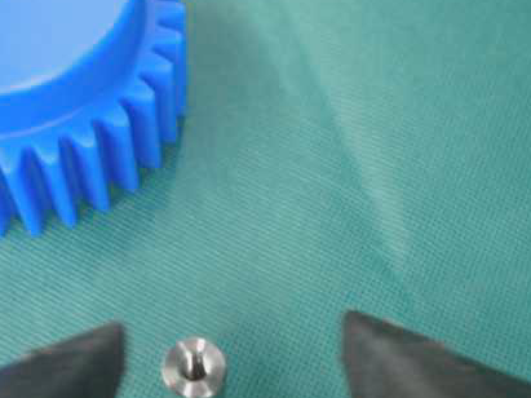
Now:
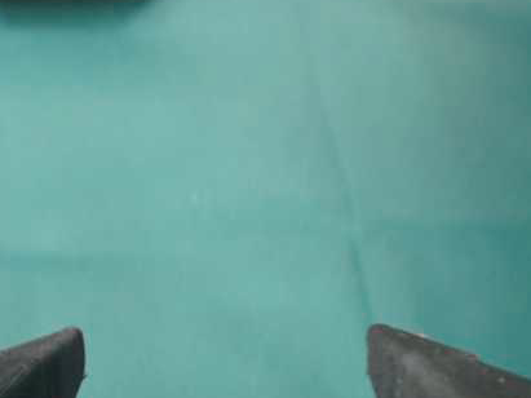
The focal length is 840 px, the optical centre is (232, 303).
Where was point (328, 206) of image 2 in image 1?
out of view
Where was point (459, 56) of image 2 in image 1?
out of view
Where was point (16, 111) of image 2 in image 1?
out of view
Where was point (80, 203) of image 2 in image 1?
out of view
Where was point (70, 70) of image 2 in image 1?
out of view
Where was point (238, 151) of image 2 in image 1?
out of view
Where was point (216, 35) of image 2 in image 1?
out of view
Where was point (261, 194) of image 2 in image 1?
out of view
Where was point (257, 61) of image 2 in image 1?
out of view
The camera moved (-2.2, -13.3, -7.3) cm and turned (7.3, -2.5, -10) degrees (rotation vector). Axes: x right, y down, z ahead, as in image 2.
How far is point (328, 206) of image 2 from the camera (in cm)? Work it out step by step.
Match in image 1: out of view, so can't triangulate
Depth ≈ 40.3 cm
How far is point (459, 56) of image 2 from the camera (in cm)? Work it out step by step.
Match in image 1: out of view, so can't triangulate
Depth ≈ 46.3 cm
